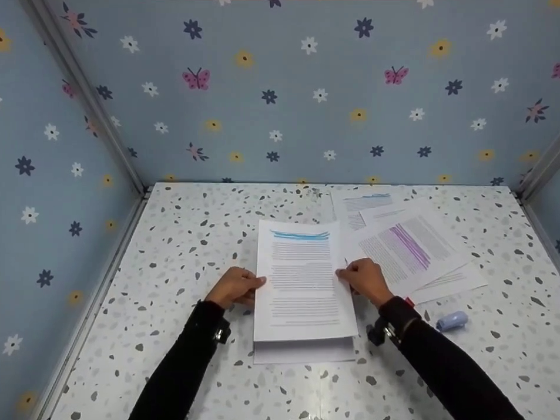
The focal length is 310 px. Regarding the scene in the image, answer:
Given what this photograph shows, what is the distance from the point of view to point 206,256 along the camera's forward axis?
815mm

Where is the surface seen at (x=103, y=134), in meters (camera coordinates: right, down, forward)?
(-0.466, -0.201, 0.850)

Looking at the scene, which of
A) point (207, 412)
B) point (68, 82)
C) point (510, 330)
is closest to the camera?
point (207, 412)

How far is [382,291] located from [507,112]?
0.567 m

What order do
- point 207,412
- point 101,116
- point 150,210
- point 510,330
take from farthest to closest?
point 150,210 > point 101,116 > point 510,330 > point 207,412

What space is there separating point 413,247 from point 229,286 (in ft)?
1.600

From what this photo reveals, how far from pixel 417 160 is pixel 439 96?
196mm

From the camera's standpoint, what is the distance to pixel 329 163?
90.3cm

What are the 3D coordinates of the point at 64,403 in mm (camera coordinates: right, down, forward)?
(-414, 373, 614)

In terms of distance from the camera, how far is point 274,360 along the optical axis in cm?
63.6

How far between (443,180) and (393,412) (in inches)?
25.90

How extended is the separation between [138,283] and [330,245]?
0.481 meters

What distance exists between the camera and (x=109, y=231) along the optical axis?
88.6 cm

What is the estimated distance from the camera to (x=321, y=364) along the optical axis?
0.626 m

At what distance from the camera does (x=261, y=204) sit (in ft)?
3.023

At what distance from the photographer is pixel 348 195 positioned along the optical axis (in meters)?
0.924

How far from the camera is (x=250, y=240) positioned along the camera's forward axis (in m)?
0.837

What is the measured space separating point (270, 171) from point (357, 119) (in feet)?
0.967

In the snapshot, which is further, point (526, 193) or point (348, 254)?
point (526, 193)

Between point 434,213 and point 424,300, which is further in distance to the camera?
point 434,213

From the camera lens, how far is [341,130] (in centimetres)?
82.1

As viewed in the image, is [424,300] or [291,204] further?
[291,204]

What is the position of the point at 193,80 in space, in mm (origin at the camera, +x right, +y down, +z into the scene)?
(-204, -308, 750)
